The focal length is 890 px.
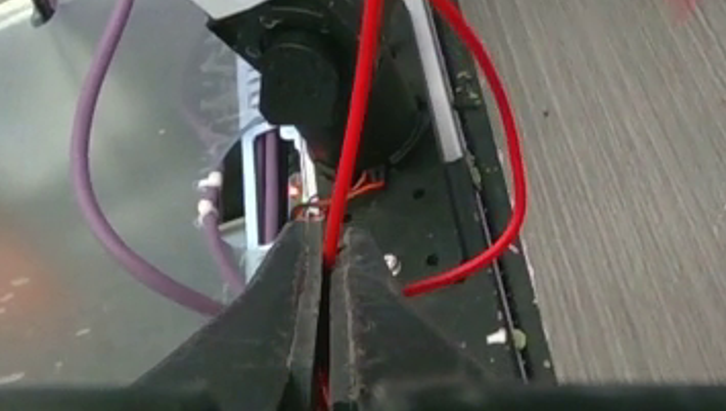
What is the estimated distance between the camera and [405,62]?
1.665ft

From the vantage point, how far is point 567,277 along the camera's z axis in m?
0.408

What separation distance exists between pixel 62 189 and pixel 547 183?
1.050 ft

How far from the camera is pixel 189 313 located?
479 millimetres

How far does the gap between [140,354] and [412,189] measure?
17.1cm

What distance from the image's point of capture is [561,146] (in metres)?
0.445

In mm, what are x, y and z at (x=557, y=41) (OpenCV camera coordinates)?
(106, -90, 481)

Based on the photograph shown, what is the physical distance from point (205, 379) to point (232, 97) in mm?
489

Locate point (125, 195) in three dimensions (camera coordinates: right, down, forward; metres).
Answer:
(-0.147, -0.007, 0.547)

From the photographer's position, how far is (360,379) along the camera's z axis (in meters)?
0.082

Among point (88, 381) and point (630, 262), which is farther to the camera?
point (88, 381)

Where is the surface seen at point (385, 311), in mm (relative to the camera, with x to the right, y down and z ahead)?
(3, 12, 102)

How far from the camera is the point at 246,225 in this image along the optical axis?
0.498m

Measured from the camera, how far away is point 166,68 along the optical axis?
601mm

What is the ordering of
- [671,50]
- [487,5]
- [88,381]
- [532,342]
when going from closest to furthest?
1. [532,342]
2. [671,50]
3. [88,381]
4. [487,5]

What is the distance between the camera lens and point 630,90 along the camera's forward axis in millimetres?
447

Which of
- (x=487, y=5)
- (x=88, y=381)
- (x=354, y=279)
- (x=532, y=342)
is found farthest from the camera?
(x=487, y=5)

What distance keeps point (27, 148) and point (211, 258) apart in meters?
0.208

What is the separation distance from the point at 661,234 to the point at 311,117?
166 millimetres

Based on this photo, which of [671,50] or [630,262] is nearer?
[630,262]

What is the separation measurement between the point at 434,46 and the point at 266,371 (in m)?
0.448

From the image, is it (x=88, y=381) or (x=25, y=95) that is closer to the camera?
(x=88, y=381)

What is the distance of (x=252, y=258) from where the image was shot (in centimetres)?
48.3
